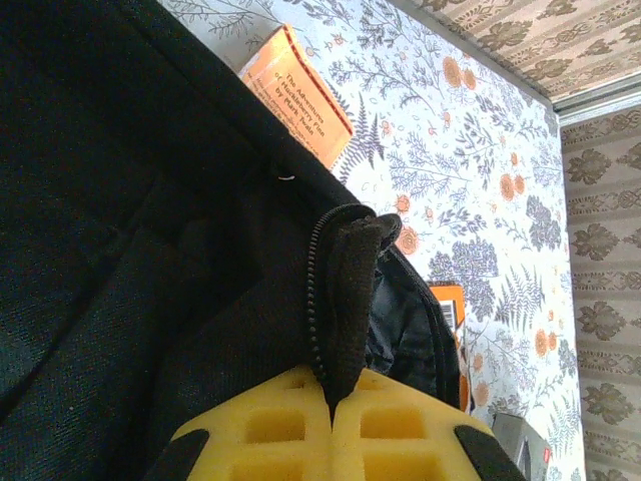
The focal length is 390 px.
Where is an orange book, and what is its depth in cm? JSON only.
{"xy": [278, 74], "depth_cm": 29.4}
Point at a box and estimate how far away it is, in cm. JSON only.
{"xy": [526, 448], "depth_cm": 45.4}
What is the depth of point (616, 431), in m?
0.653
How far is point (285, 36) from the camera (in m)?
0.293
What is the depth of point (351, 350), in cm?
7.7
